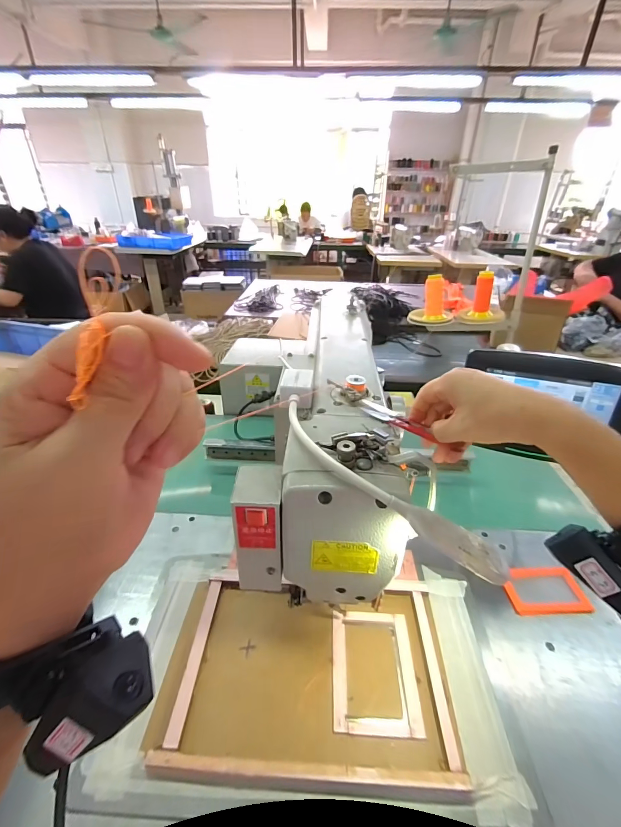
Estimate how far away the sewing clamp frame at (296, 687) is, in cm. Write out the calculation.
Endpoints: (140, 748), (469, 773)
True span ~ 38.0 cm
Span in pixels = sqrt((469 - 140)**2 + (773 - 748)**2) = 330 px
Focal length ~ 360 px
Distance = focal length * true span / span in pixels = 360 * 38.0 / 330 = 41.5 cm
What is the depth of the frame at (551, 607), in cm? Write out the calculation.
Endpoints: (506, 594), (584, 592)
True span ~ 10.7 cm
Span in pixels = sqrt((584 - 506)**2 + (594 - 592)**2) = 78 px
Distance = focal length * true span / span in pixels = 360 * 10.7 / 78 = 49.4 cm
